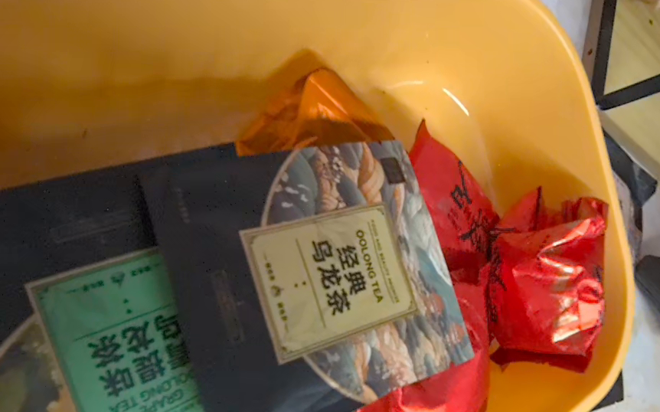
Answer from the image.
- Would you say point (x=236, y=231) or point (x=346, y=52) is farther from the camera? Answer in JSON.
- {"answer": "point (x=346, y=52)"}
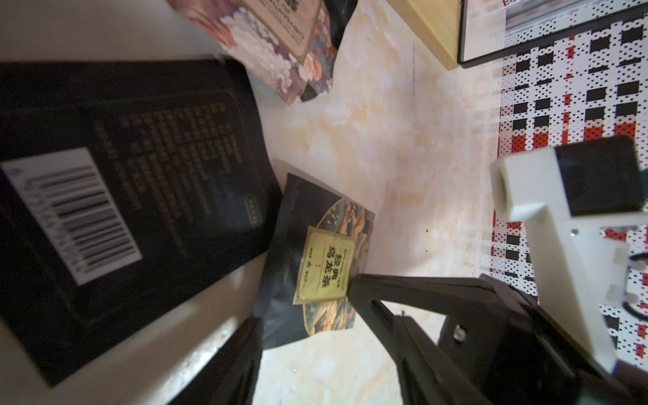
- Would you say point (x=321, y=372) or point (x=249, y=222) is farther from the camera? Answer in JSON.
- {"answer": "point (x=321, y=372)"}
